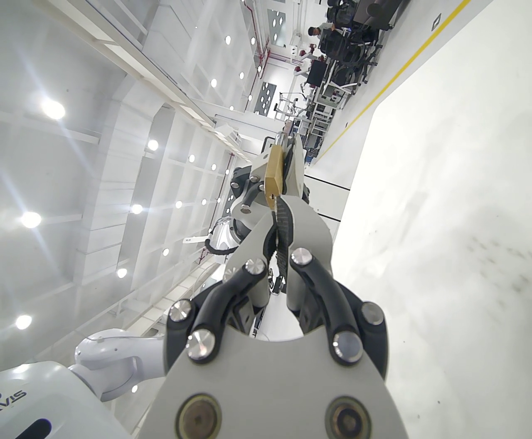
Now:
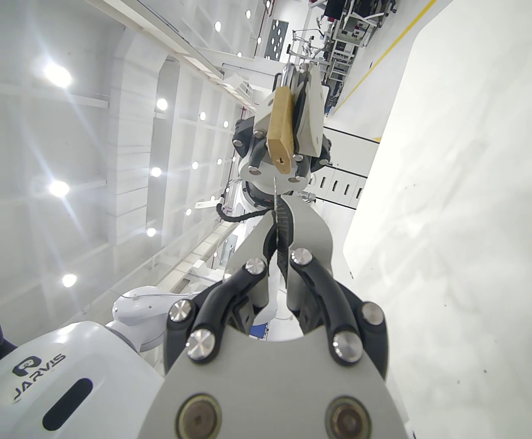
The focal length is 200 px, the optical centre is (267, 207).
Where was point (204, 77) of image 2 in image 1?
[197, 125]
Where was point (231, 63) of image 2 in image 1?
[223, 114]
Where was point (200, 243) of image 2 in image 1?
[175, 288]
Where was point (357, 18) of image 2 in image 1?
[334, 87]
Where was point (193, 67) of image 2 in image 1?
[187, 115]
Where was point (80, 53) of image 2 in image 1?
[78, 91]
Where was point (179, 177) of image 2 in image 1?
[161, 215]
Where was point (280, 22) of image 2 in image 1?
[269, 84]
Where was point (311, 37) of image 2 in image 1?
[296, 99]
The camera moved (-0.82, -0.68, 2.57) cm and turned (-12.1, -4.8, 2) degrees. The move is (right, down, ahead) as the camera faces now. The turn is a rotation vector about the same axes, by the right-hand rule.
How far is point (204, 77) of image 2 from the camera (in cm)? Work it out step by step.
In image 1: (197, 125)
Lens distortion: small
With the camera's turn undone = (197, 125) rotated by (12.1, 4.8, -2) degrees = (205, 76)
Disparity in x = 205 - 204 = 1 px, too small to triangulate
Estimated depth ≈ 426.6 cm
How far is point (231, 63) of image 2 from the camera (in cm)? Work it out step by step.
In image 1: (223, 114)
Lens distortion: small
With the camera's turn undone = (223, 114) rotated by (12.1, 4.8, -2) degrees = (231, 60)
Disparity in y = 60 - 63 = -3 px, too small to triangulate
Estimated depth ≈ 422.7 cm
